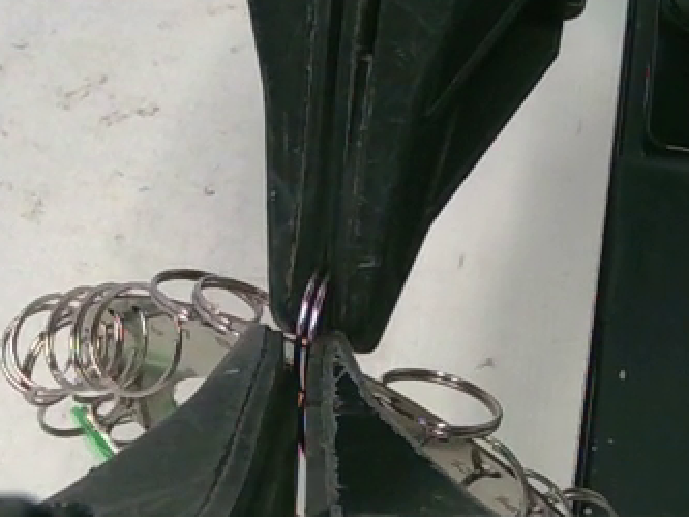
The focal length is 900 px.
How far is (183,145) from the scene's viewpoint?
1.411 ft

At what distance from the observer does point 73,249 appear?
0.40 m

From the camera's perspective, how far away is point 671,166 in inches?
15.99

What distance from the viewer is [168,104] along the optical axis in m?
0.45

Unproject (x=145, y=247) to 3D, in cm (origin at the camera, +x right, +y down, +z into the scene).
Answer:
(-8.8, -0.5, 39.5)

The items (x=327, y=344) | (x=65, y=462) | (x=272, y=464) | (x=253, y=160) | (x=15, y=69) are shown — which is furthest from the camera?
(x=15, y=69)

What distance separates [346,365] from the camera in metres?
0.12

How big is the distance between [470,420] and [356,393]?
237mm

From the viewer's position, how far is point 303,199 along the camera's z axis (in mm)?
141

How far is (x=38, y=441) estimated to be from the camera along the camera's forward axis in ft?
1.12

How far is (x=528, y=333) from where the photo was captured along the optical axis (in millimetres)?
361

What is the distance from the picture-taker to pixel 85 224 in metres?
0.40

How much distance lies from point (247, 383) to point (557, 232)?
29.5 centimetres

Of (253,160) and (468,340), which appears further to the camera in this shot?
(253,160)

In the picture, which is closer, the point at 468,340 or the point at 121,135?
the point at 468,340

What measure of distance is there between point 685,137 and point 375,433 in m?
0.35

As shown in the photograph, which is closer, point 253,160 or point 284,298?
point 284,298

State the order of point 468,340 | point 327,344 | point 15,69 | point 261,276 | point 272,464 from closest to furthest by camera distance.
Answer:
point 272,464
point 327,344
point 468,340
point 261,276
point 15,69

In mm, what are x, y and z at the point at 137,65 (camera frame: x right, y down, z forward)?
(-108, -101, 465)

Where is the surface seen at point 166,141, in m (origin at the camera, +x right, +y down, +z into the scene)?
(-0.086, -0.057, 0.432)

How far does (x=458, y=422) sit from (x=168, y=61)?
247mm

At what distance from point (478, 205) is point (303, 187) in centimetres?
26.9

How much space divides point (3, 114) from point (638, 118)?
312 millimetres
